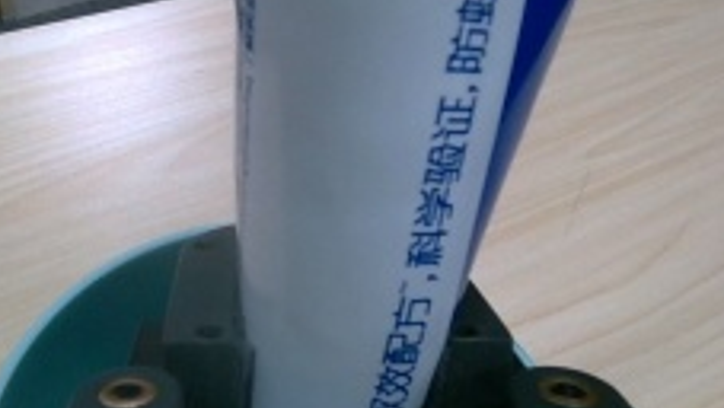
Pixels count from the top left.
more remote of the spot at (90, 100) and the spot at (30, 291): spot at (90, 100)
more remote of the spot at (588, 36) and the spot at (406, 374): spot at (588, 36)
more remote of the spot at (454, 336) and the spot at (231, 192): spot at (231, 192)
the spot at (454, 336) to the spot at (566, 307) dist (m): 0.19
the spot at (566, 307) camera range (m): 0.26
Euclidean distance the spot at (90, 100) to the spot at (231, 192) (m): 0.08
